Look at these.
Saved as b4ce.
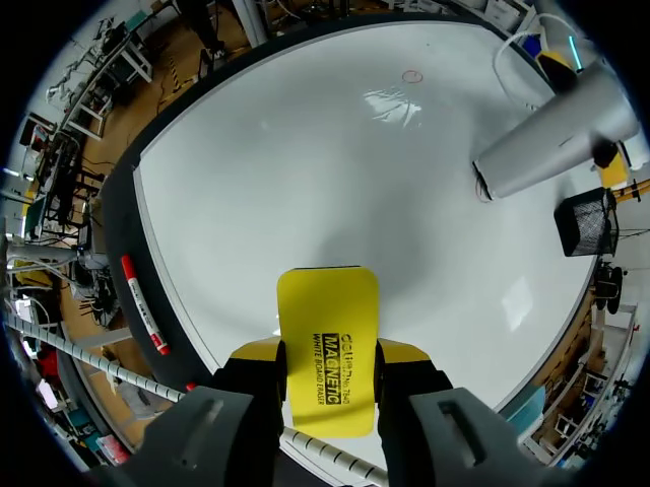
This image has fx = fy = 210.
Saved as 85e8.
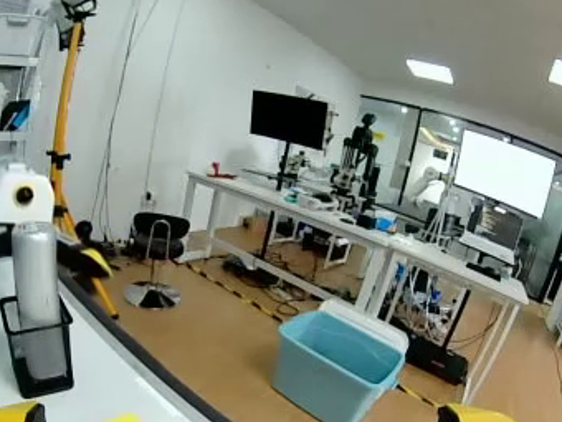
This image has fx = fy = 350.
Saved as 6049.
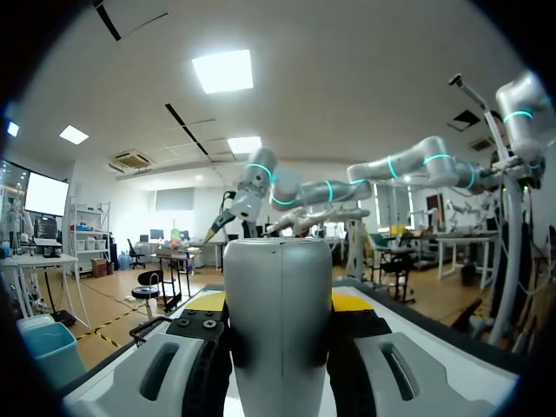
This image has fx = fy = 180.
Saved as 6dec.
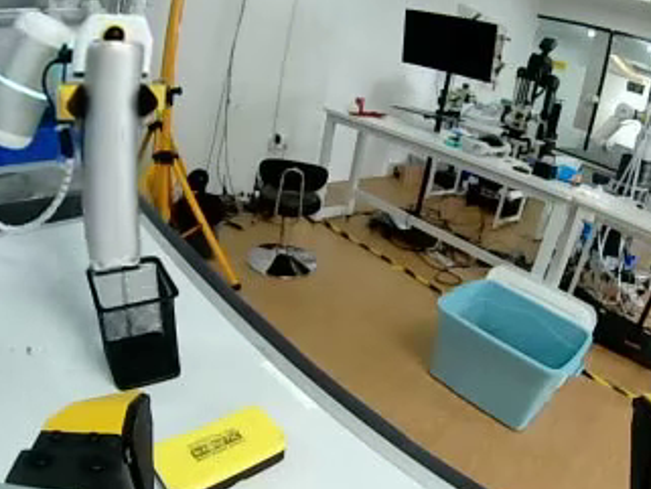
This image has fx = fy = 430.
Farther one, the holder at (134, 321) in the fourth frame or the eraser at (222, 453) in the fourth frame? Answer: holder
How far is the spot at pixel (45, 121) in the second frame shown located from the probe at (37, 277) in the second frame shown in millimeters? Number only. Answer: 2311
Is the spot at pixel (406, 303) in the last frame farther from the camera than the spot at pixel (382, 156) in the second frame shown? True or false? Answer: False
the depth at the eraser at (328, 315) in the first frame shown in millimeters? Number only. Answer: 96
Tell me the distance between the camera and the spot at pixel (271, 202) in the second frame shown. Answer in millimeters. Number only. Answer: 2110
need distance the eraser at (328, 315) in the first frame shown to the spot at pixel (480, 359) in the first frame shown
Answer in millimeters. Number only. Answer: 197
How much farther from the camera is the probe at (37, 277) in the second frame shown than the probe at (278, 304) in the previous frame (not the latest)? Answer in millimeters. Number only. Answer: 206
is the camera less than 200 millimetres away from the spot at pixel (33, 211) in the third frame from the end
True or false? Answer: False
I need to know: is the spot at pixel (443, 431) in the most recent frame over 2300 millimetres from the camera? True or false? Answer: False
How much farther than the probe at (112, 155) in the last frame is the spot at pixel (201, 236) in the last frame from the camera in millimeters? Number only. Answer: 1846
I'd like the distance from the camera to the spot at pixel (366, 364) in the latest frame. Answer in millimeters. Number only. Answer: 1620
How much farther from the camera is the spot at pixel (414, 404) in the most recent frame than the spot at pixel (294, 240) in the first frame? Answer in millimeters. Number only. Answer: 1255
